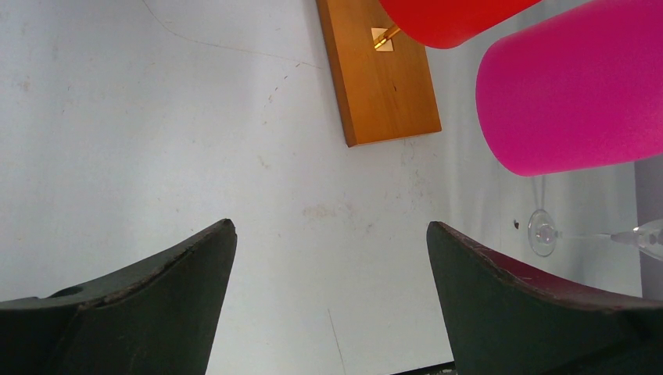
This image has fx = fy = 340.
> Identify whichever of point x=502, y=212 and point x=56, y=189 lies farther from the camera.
point x=502, y=212
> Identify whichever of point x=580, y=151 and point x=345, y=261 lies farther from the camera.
point x=345, y=261
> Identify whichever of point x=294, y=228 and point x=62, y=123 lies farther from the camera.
point x=294, y=228
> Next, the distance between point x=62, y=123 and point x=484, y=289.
28.1 centimeters
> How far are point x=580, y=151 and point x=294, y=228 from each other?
22.3 centimeters
